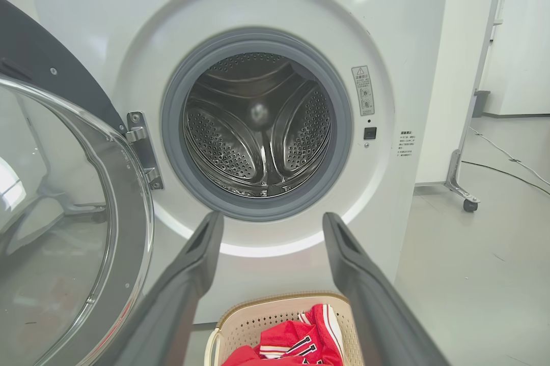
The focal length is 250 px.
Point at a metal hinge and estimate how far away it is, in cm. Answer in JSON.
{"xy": [137, 139], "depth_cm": 42.0}
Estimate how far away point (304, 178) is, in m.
0.491
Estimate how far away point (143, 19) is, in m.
0.353
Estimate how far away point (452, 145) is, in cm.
113.5
